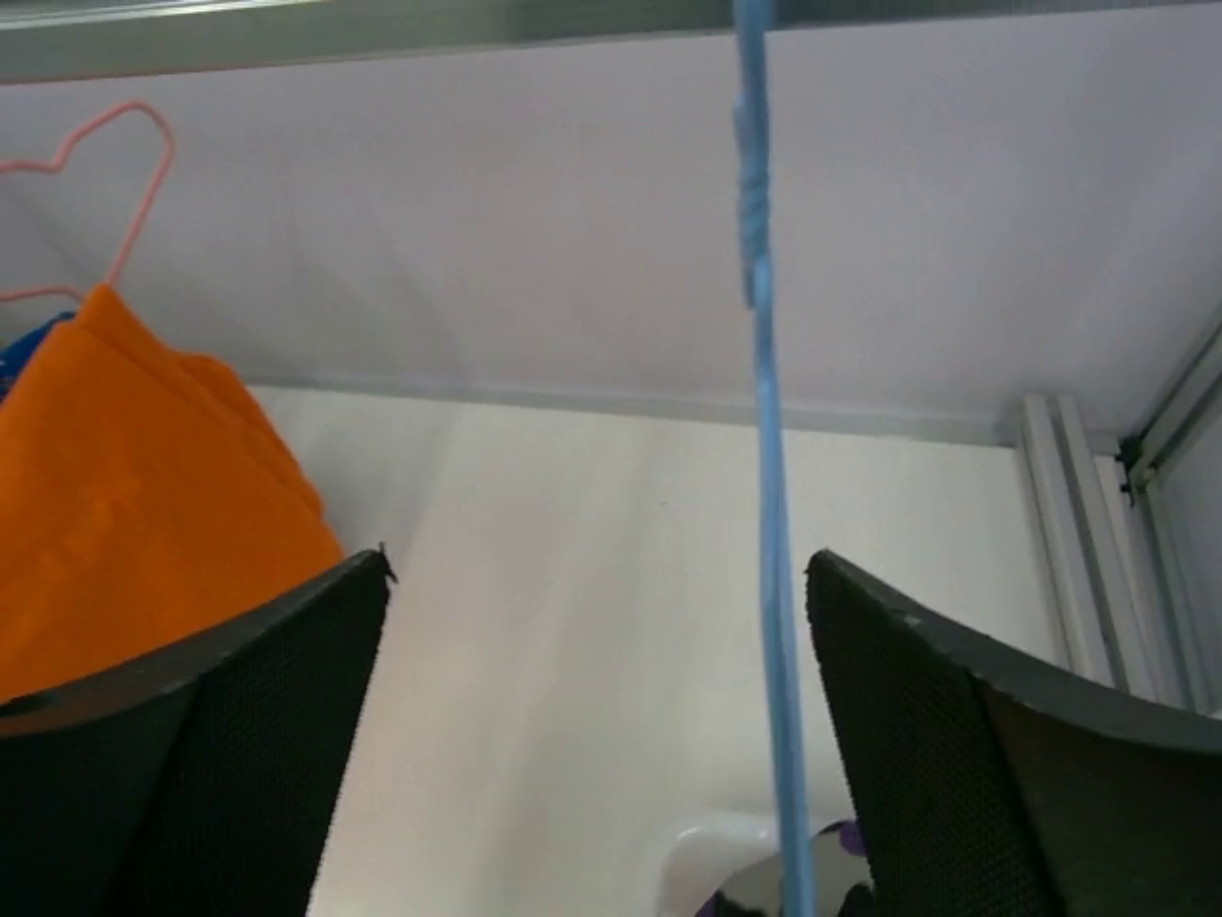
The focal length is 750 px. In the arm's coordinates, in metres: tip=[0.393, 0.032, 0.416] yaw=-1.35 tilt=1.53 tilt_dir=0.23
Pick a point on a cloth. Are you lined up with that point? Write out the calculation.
Cloth: pixel (159, 511)
Going straight down, the gripper lands at: (674, 855)
Offset right in the picture ~ -0.264 m
Offset up in the picture ~ 0.151 m
Picture right, in the arm's axes = (cos(yaw), sin(yaw)) = (cos(-1.35), sin(-1.35)) = (0.219, -0.976)
Picture up, in the arm's axes = (-sin(yaw), cos(yaw)) = (0.976, 0.219)
Move = offset right * picture right + offset up * picture up = -0.264 * (0.219, -0.976) + 0.151 * (0.976, 0.219) = (0.090, 0.291) m
New position = tip + move = (0.393, 0.032) + (0.090, 0.291) = (0.483, 0.323) m
Distance to move = sqrt(0.090**2 + 0.291**2) = 0.305 m
Lined up (within 0.02 m)? 0.305 >= 0.02, so no
